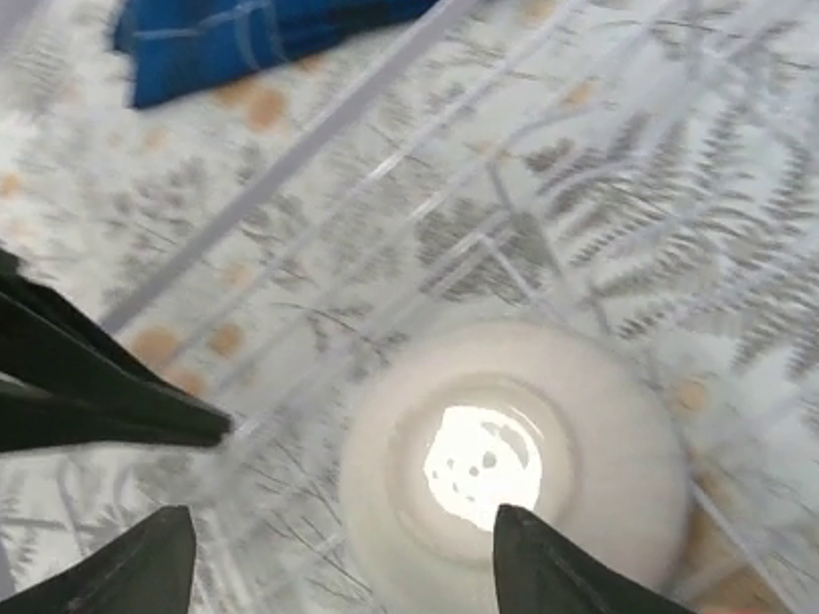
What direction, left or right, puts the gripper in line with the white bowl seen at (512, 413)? Right.
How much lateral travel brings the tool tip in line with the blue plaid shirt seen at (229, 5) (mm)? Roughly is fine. Left 70 mm.
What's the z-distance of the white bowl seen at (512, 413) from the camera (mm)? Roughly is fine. 223 mm.
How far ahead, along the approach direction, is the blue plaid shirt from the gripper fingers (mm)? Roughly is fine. 401 mm.
